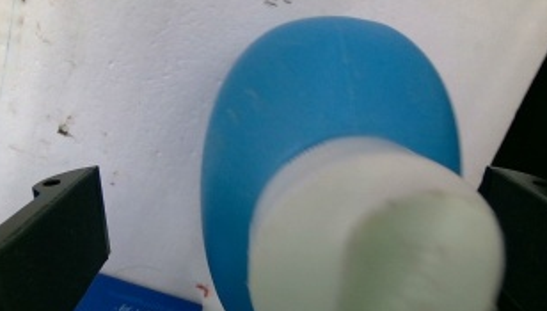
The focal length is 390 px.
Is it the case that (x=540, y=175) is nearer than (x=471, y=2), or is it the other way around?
(x=471, y=2)

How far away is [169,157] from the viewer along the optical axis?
0.772ft

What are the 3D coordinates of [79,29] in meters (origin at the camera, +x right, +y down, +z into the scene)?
(-0.111, -0.072, 0.216)

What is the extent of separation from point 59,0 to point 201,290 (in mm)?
197

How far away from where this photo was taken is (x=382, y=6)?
8.74 inches

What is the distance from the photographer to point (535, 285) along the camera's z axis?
0.267ft

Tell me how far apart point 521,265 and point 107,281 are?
9.16 inches

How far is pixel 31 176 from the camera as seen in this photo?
0.233m

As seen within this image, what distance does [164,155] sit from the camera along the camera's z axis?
0.235 m

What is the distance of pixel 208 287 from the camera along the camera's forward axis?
0.839 ft

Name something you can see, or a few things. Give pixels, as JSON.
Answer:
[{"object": "bottle", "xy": [331, 84]}]

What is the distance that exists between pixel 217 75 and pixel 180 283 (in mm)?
140

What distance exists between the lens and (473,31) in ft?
0.748

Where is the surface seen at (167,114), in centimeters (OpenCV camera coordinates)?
(-6.4, -2.4, 23.0)

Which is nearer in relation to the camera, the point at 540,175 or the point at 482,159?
the point at 482,159

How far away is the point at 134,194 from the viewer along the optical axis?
239 millimetres

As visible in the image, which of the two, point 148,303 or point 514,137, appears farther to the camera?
point 514,137

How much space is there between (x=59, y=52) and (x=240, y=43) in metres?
0.105
